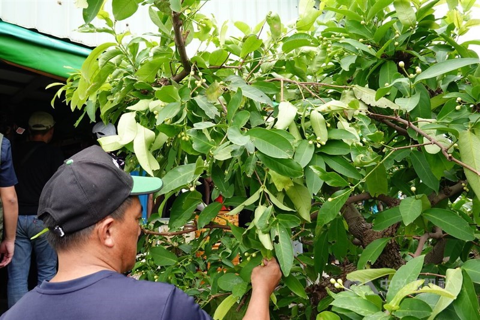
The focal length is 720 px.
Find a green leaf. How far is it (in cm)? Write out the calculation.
Location: (144, 149)
Edge pixels: (139, 123), (150, 175)
Size in pixels = √((150 - 139)² + (175 - 123)²) = 53 px
Physical size ≈ 14.1 cm
Depth = focal length × physical size / size in pixels = 720 × 14.1 / 53 = 191.5 cm
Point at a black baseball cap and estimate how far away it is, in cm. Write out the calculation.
Location: (89, 190)
Edge pixels: (38, 211), (159, 178)
Size in pixels = √((159 - 38)² + (211 - 178)²) = 125 px
Physical size ≈ 31.7 cm
Depth = focal length × physical size / size in pixels = 720 × 31.7 / 125 = 182.6 cm
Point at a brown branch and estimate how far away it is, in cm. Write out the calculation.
Location: (187, 230)
Edge pixels: (144, 233), (229, 227)
Size in pixels = √((229 - 144)² + (233 - 227)²) = 85 px
Physical size ≈ 26.3 cm
Depth = focal length × physical size / size in pixels = 720 × 26.3 / 85 = 222.8 cm
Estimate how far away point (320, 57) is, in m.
2.197
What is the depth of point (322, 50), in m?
2.183
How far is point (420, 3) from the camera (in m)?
2.070
